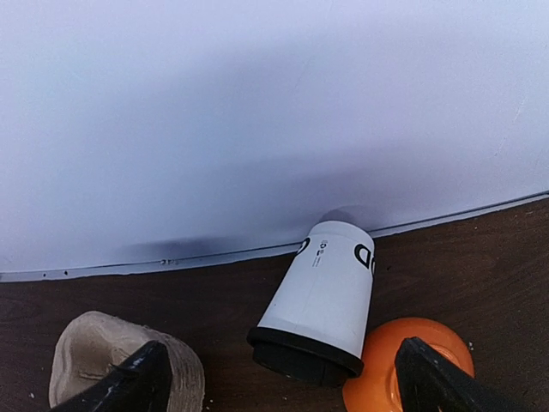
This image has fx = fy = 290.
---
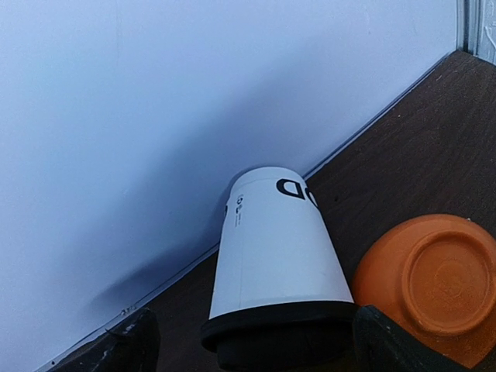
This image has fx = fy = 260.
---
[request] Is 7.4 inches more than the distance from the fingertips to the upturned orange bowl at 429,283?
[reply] yes
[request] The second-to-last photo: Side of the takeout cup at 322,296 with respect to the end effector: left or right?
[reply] right
